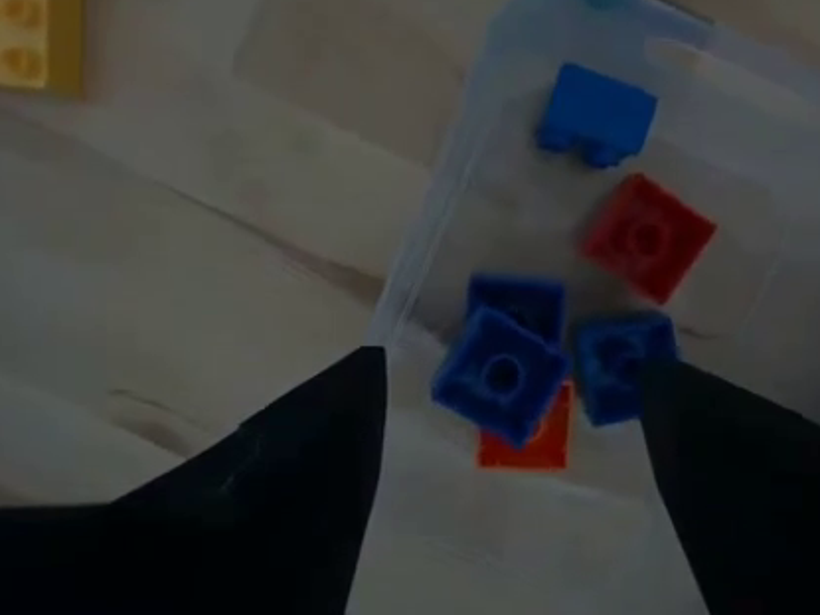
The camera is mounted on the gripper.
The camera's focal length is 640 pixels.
If the picture were mirrored top-to-bottom, would the orange block at column 544, row 455 then sit nearer the bottom edge than the small blue block at column 619, row 345?
Answer:
No
If you slide a card upward over the picture from the bottom, which of the small blue block at column 619, row 345 or the orange block at column 544, row 455 disappears sooner?
Answer:
The orange block
